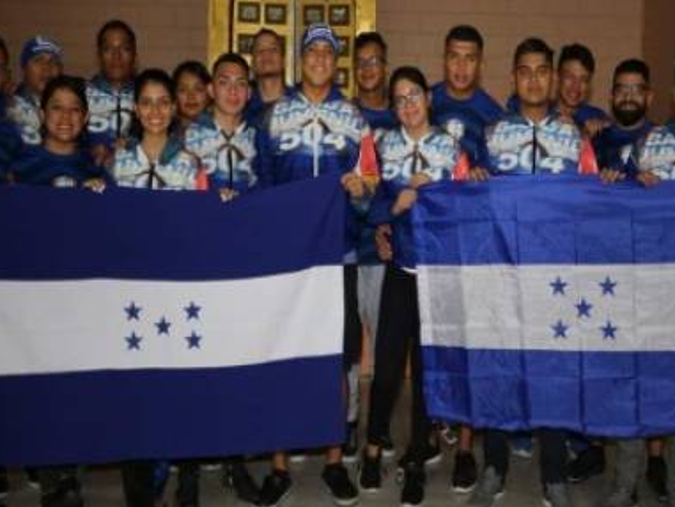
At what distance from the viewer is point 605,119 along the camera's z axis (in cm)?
449

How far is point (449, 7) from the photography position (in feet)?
26.5

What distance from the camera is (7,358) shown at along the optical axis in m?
3.15

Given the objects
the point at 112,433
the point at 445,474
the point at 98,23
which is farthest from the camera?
the point at 98,23

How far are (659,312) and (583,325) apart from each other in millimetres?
277

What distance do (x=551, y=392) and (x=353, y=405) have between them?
112cm

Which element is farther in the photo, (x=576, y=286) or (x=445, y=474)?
(x=445, y=474)

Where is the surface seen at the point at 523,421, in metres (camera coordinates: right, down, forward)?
(0.68, 0.61, 3.23)

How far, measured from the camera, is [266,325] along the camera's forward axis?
3.28m

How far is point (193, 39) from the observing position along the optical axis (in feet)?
26.8

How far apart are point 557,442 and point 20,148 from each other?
2.25 meters

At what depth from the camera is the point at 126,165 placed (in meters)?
3.34

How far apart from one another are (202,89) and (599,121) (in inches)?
77.5

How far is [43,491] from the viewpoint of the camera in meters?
3.35

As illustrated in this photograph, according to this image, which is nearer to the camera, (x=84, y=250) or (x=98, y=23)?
(x=84, y=250)

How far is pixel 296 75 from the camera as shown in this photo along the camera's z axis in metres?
7.90

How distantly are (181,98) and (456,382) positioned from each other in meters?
1.69

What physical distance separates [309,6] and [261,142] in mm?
4436

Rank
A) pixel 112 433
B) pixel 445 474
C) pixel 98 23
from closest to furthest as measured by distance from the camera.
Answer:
pixel 112 433 < pixel 445 474 < pixel 98 23

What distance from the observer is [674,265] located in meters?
3.18

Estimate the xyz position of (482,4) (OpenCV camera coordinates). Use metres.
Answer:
(1.33, -2.27, 8.08)

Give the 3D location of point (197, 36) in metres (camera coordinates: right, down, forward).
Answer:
(-1.26, -1.96, 8.16)

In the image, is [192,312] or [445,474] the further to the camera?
[445,474]
